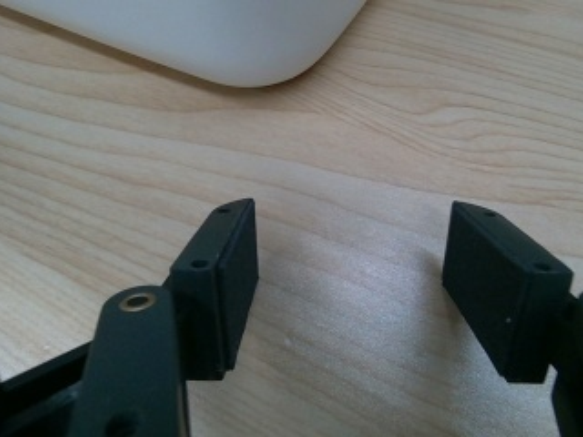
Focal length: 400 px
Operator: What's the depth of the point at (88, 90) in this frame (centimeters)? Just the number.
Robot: 14.8
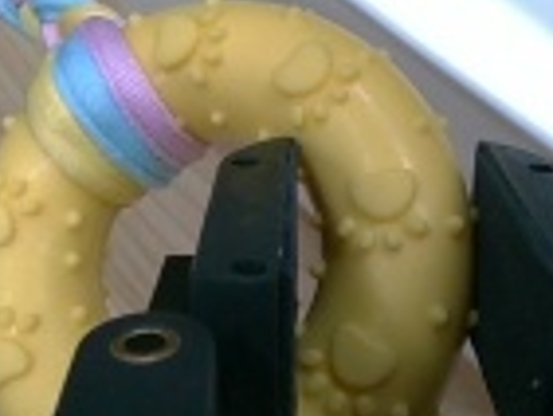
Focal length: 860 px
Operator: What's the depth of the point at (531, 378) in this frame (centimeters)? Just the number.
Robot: 8.1
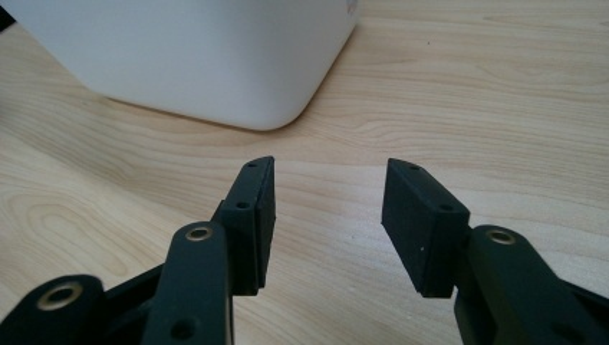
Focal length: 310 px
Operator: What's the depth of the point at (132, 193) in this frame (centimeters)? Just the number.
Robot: 23.2
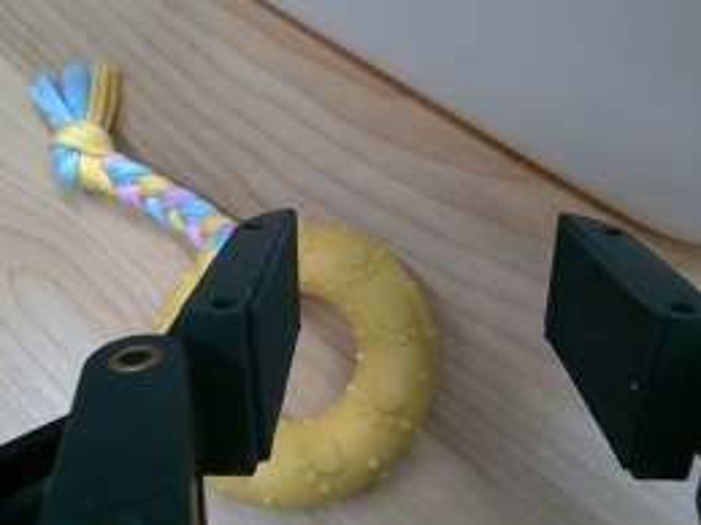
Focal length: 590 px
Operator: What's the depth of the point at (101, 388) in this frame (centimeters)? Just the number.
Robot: 6.6
